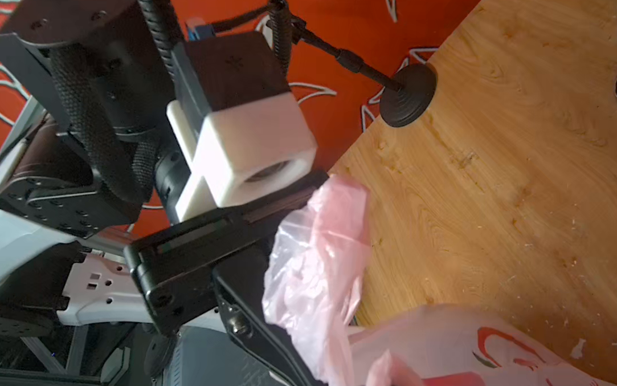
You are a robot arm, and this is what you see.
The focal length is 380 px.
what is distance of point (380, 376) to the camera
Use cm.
8.7

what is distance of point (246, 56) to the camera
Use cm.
13.5

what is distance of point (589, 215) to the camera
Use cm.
35.8

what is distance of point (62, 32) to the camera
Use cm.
20.0

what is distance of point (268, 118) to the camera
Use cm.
12.7

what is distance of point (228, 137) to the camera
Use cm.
12.3

